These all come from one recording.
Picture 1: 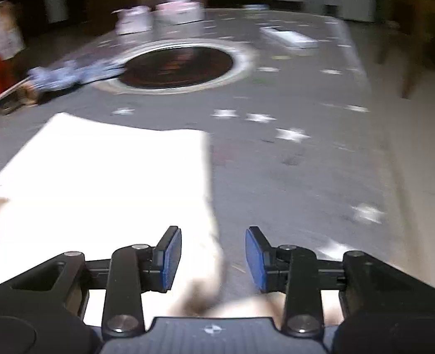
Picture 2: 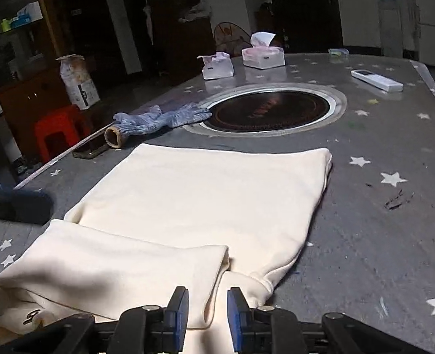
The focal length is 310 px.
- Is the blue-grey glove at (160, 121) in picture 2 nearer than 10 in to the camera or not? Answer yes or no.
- no
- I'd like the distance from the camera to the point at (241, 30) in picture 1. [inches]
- 28.9 in
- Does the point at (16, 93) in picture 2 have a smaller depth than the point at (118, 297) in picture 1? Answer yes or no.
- no
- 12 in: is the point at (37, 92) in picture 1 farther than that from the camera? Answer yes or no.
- yes
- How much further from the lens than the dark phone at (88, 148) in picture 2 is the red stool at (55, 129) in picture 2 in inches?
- 53.9 in
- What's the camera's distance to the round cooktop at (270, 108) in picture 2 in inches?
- 22.6 in
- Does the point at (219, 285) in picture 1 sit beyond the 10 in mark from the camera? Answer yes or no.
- no
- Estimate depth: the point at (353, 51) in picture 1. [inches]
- 23.8 in
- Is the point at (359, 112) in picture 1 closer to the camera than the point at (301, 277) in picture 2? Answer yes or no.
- no
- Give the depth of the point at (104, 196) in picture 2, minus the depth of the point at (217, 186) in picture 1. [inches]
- 3.2 in
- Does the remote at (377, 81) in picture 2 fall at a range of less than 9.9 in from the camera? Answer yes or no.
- no
